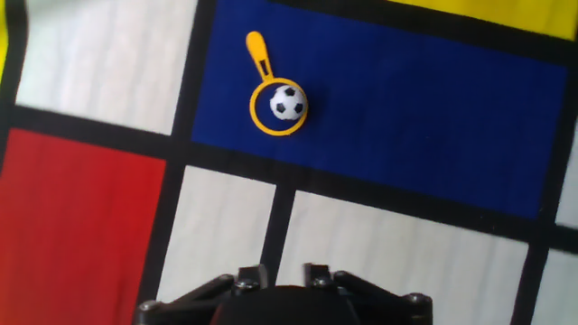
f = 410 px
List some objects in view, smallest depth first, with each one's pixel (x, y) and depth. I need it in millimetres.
small soccer ball: [287, 103], 394 mm
yellow plastic magnifying glass: [256, 44], 426 mm

